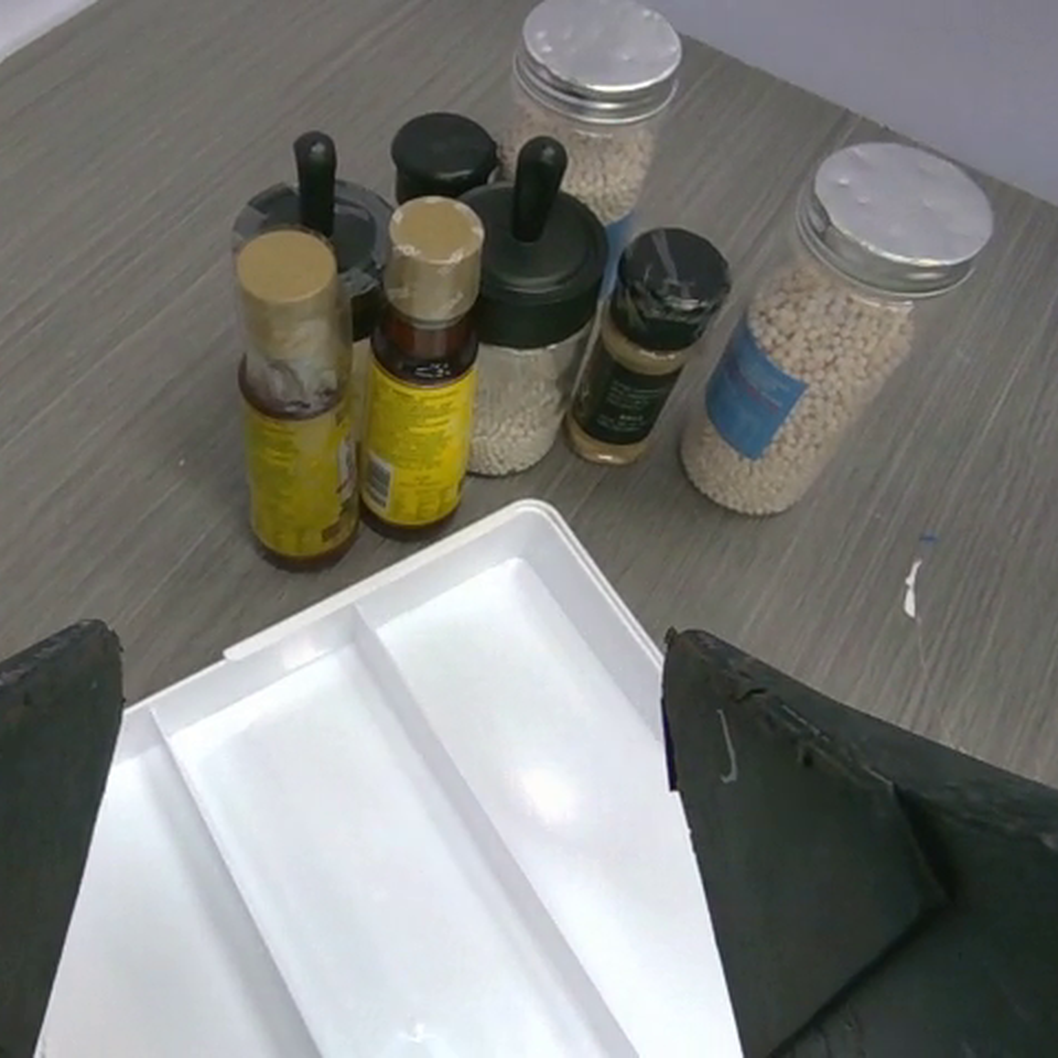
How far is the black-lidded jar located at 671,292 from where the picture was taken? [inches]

about 13.2 inches

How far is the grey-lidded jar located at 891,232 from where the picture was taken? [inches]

about 11.5 inches

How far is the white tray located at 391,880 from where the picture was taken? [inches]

about 13.0 inches

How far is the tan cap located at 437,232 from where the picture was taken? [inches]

about 11.0 inches

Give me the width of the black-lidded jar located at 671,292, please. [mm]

about 34 millimeters

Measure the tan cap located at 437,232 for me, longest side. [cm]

about 3.7 centimeters

